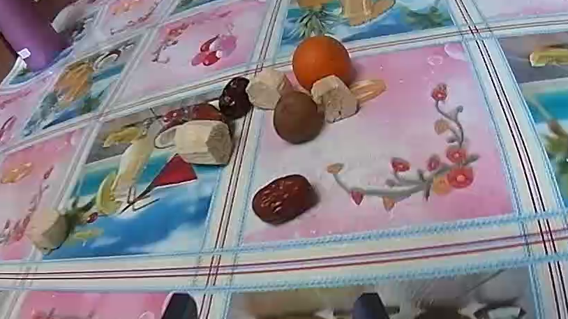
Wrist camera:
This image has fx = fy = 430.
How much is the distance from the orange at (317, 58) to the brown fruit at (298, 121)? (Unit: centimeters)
Looks like 3.9 centimeters.
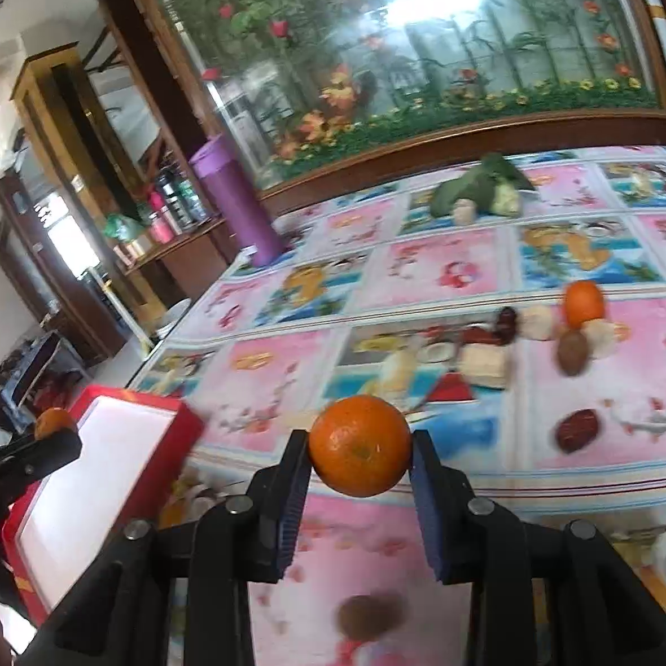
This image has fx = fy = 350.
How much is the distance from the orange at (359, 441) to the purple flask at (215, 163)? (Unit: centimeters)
Looks like 47.7 centimeters.
